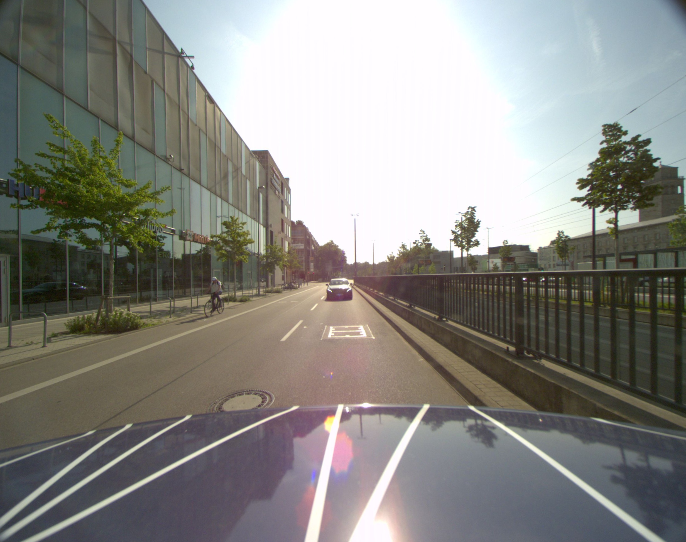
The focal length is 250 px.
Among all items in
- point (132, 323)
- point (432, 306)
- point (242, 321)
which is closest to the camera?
point (432, 306)

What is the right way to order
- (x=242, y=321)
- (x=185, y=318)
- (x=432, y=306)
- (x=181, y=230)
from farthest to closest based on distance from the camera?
(x=181, y=230), (x=185, y=318), (x=242, y=321), (x=432, y=306)

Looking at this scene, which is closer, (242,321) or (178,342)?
(178,342)

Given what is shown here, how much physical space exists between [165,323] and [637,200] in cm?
1687

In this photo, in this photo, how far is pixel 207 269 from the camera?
1058 inches

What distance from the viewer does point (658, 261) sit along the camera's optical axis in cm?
1901

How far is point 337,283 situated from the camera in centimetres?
2088

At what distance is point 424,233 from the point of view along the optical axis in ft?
93.5

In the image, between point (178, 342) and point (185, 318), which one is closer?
point (178, 342)

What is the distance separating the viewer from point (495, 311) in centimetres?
347

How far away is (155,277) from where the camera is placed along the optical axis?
49.8 ft

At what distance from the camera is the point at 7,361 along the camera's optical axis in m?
5.54

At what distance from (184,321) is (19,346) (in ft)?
14.4

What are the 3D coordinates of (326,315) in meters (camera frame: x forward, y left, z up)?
(11.14, 0.71, -1.98)

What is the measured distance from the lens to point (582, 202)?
8795 mm

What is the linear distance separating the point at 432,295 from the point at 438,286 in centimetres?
39

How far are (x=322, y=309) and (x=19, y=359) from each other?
991 cm

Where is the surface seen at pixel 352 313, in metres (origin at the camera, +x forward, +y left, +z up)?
(11.50, -0.42, -1.93)

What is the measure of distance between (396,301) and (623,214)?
312 inches

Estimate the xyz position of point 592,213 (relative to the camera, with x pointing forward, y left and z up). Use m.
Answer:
(10.66, -10.37, 2.35)

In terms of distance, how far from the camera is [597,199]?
9012 mm

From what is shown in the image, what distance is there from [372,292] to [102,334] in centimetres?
1339

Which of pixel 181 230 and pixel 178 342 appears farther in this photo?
pixel 181 230
